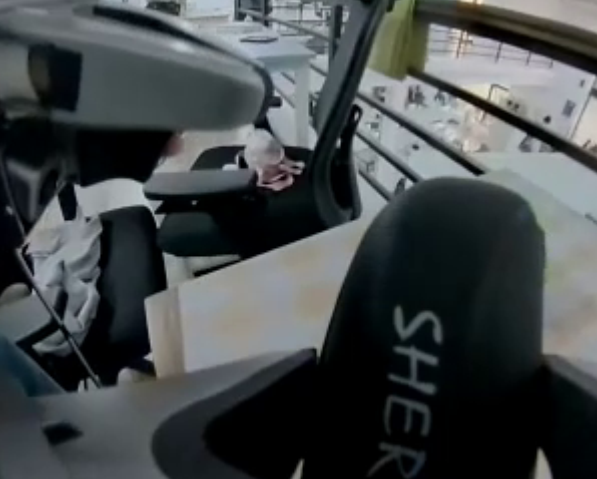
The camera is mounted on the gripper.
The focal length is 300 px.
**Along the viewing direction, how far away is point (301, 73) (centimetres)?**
121.4 centimetres

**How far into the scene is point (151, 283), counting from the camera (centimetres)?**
79.8 centimetres

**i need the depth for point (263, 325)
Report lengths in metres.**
0.306 metres

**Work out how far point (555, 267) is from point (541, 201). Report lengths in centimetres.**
16.0 centimetres

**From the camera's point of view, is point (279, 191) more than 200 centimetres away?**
nope

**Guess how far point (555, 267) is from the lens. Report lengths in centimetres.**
28.5 centimetres

